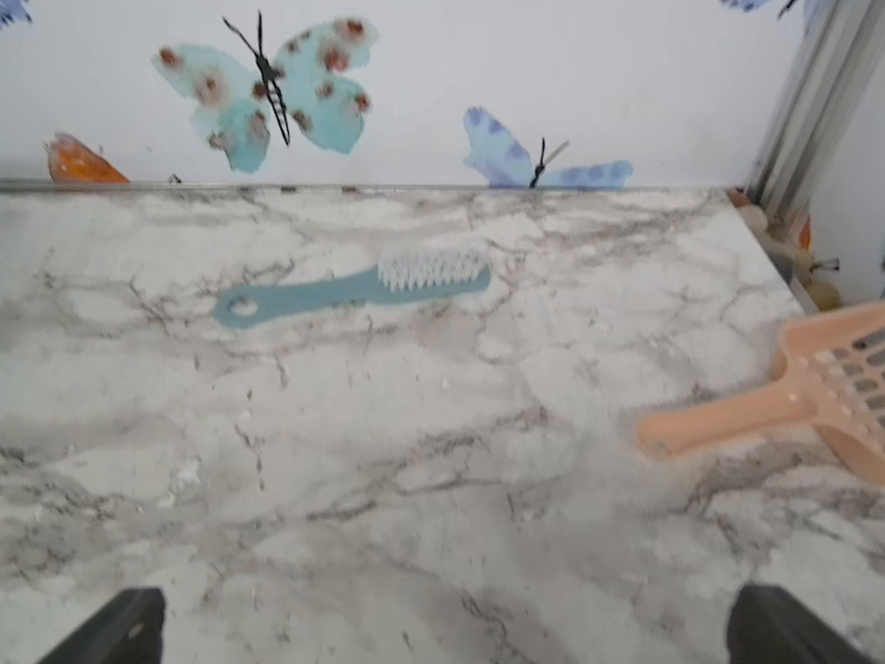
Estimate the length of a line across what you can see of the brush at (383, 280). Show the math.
Real size ≈ 16.8 cm
Edges: (215, 306), (490, 265)
Size in pixels = √((490 - 215)² + (306 - 265)²) = 278 px
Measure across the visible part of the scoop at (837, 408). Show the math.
Real size ≈ 8.0 cm
Edges: (816, 315), (851, 471)
Size in pixels = √((851 - 816)² + (471 - 315)²) = 160 px
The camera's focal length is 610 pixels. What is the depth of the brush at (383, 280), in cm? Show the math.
Distance = focal length × real size / size in pixels = 610 × 16.8 / 278 = 36.9 cm
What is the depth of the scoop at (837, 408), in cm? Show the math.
Distance = focal length × real size / size in pixels = 610 × 8.0 / 160 = 30.5 cm
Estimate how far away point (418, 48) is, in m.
0.411
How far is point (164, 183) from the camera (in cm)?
46.6
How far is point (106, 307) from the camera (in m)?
0.350
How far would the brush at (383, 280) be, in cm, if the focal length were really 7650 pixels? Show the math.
Distance = focal length × real size / size in pixels = 7650 × 16.8 / 278 = 462.3 cm
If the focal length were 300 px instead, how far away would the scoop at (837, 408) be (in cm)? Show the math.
Distance = focal length × real size / size in pixels = 300 × 8.0 / 160 = 15.0 cm
